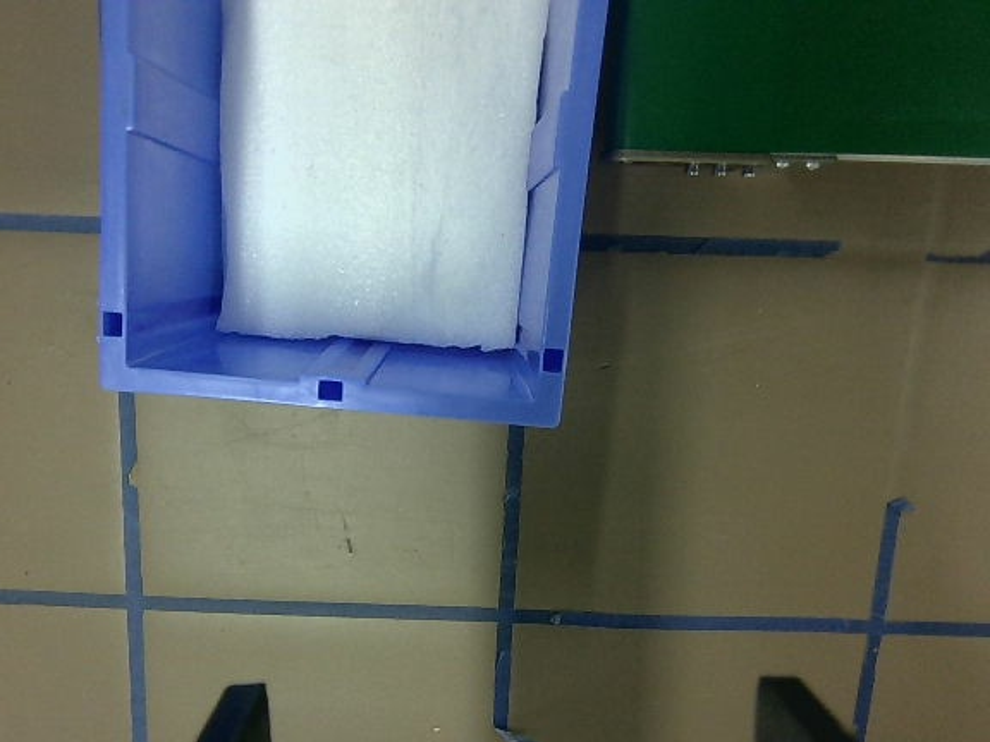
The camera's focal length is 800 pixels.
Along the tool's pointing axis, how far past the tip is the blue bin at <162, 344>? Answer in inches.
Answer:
9.0 in along the approach axis.
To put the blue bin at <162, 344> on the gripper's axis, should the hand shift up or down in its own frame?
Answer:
Move the gripper up.
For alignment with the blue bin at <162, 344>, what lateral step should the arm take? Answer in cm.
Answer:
About 14.9 cm to the left.
